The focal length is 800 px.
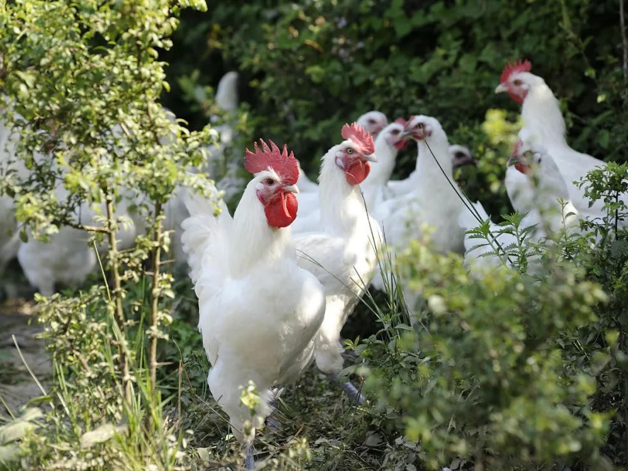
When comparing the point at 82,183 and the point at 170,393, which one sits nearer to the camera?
the point at 82,183

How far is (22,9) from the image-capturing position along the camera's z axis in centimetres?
313

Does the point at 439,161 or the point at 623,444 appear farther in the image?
the point at 439,161

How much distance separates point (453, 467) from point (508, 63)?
3.80 meters

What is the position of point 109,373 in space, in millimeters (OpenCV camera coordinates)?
(-792, 534, 3117)

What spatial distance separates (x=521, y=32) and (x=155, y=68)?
14.3 feet

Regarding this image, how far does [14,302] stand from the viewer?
7.64 metres

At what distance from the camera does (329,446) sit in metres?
3.72

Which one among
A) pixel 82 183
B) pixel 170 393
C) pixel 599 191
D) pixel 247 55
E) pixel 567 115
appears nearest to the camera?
pixel 82 183

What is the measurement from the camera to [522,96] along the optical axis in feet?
19.8

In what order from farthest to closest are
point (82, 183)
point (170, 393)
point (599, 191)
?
point (170, 393) > point (599, 191) > point (82, 183)

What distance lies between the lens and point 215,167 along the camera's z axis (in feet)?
23.5

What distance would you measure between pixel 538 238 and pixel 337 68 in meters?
3.25

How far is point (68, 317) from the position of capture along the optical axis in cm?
312

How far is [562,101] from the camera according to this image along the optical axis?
20.4 feet

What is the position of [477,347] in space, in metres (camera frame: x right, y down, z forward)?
(0.47, 0.32, 2.28)

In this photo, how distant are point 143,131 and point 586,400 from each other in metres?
1.90

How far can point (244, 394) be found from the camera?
10.1 feet

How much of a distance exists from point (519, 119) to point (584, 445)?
3.51 feet

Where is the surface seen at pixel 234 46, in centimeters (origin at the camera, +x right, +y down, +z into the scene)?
(-83, -195, 832)

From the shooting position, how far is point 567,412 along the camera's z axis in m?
2.27

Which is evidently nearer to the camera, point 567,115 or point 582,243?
point 582,243

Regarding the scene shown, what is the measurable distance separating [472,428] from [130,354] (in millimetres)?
1363
